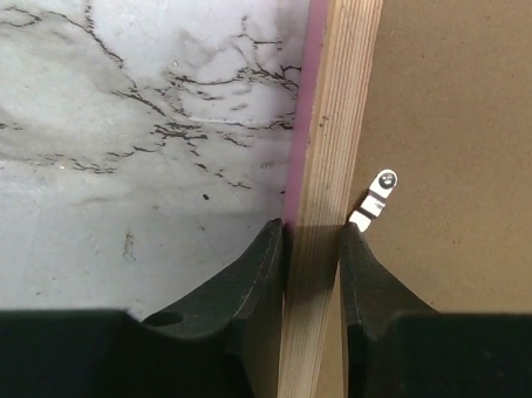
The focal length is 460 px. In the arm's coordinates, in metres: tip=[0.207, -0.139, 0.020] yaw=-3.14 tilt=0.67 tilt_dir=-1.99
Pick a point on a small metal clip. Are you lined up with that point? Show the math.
Small metal clip: pixel (377, 197)
Going straight down, the gripper lands at: (309, 226)
Offset right in the picture: about 0.023 m
Offset up in the picture: about 0.010 m
Picture right, in the arm's axes = (cos(yaw), sin(yaw)) = (cos(-3.14), sin(-3.14)) = (-1.000, -0.002)
Picture up, in the arm's axes = (-sin(yaw), cos(yaw)) = (0.002, -1.000)
Move = offset right * picture right + offset up * picture up = 0.023 * (-1.000, -0.002) + 0.010 * (0.002, -1.000) = (-0.023, -0.010) m
Goal = tip + move = (0.207, -0.139) + (-0.023, -0.010) = (0.184, -0.149) m
Length of the move = sqrt((-0.023)^2 + (-0.010)^2) = 0.025 m
Lined up (within 0.02 m)? 0.025 >= 0.02, so no
